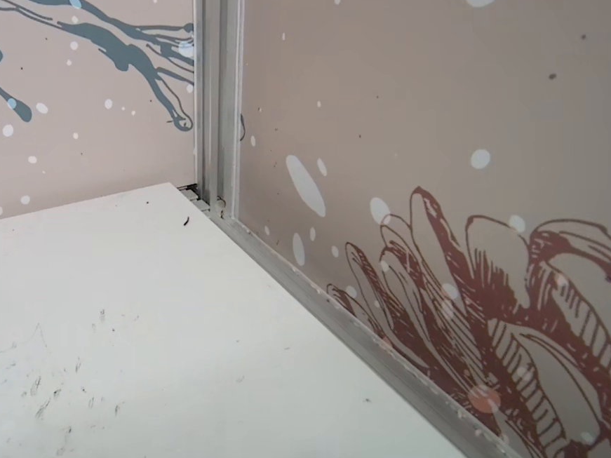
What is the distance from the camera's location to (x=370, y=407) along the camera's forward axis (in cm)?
28.8

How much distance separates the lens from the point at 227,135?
1.721 ft

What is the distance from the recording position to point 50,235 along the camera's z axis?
0.400 m

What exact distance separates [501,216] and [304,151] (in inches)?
6.88

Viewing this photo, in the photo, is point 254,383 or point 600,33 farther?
point 254,383

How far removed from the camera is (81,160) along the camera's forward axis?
46.4cm

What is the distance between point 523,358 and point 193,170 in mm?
369

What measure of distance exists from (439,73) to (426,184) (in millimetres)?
63

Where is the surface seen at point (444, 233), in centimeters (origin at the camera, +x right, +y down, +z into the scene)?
(8.0, 0.4, 33.8)

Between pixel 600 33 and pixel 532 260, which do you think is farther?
pixel 532 260

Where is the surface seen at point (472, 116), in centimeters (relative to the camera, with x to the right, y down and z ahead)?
(8.4, -5.6, 30.5)

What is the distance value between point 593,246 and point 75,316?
297mm

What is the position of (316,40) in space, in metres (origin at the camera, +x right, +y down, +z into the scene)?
(0.003, -0.133, 0.391)

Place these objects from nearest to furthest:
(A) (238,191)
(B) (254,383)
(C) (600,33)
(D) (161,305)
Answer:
(C) (600,33)
(B) (254,383)
(D) (161,305)
(A) (238,191)

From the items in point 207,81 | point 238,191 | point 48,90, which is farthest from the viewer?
point 238,191

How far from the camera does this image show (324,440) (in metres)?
0.261

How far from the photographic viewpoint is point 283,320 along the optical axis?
342mm

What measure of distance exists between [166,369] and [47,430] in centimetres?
8.1

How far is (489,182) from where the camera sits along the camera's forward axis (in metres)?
0.306

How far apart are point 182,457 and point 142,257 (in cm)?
19.2

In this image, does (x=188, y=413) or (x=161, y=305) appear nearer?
(x=188, y=413)

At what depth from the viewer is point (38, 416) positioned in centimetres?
23.5

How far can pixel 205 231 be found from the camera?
0.437 m
